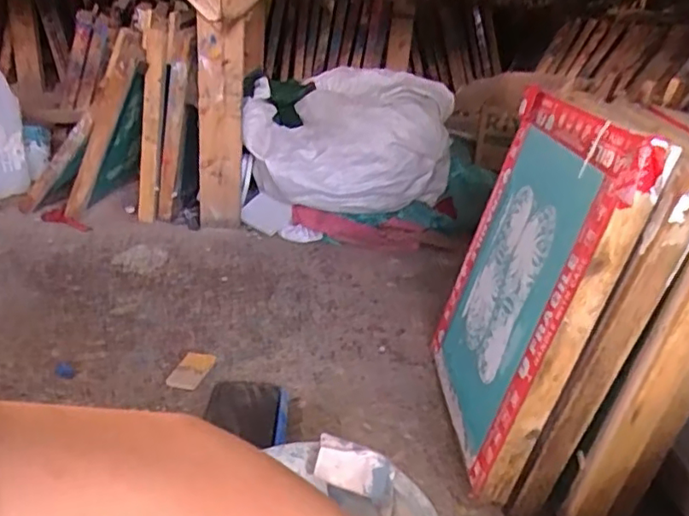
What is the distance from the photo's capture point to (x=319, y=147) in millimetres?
1472

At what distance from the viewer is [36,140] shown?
1.621 m

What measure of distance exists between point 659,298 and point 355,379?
51.4 centimetres

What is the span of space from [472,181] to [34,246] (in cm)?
114.0

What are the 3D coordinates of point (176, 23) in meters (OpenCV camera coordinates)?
(-0.368, -0.513, 1.318)

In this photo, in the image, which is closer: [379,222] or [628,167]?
[628,167]

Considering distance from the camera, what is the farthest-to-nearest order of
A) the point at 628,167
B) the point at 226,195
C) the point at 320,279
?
the point at 226,195
the point at 320,279
the point at 628,167

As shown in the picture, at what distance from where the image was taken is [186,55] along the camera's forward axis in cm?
138.3

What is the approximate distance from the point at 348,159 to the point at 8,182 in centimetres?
93.4

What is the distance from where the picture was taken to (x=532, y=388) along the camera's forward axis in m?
0.714

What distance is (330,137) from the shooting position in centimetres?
146.1

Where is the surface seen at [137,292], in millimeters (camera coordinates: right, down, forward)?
(-419, 70, 1210)

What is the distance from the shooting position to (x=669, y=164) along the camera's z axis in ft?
2.007

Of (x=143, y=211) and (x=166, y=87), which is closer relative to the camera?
(x=166, y=87)

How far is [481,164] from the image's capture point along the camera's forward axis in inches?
68.29

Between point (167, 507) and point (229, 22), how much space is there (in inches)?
48.79

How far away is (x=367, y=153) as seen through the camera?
140.7cm

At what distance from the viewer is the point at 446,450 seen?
2.901ft

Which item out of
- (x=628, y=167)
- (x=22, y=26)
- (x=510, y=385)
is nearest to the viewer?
(x=628, y=167)

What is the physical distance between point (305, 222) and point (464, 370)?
0.694 meters

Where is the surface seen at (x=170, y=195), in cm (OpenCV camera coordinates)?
(-42.8, -15.3, 147.9)

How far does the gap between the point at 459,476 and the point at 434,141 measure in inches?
32.69

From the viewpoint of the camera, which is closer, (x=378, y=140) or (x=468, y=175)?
(x=378, y=140)
